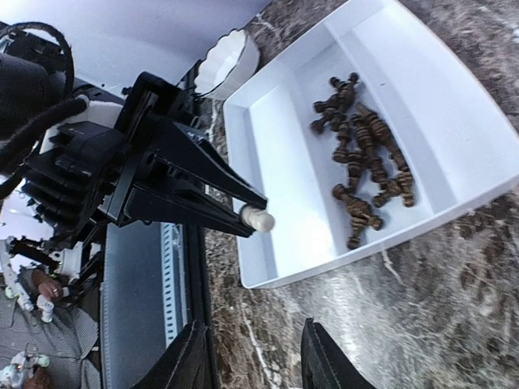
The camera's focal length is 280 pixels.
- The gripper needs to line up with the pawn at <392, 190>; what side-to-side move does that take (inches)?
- right by 4.4 in
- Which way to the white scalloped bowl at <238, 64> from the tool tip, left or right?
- left
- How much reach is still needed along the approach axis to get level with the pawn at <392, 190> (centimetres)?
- 12.6 cm
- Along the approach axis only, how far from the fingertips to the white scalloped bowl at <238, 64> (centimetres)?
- 36.7 cm
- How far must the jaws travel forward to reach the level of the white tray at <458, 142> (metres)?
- 0.120 m
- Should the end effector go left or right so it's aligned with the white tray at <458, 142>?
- right
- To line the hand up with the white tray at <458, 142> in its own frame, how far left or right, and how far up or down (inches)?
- right by 6.6 in and up by 1.9 in
